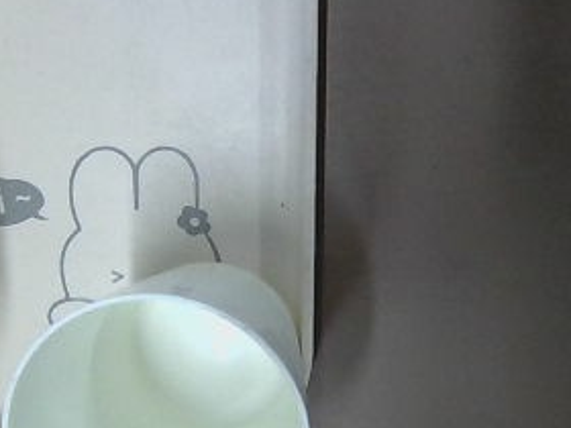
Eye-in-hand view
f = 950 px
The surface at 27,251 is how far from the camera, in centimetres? 32.1 centimetres
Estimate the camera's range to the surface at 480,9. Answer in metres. 0.295 metres
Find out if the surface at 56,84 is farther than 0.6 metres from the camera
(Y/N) N
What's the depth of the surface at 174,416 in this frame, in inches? 12.8 inches
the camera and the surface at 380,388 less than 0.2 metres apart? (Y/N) N
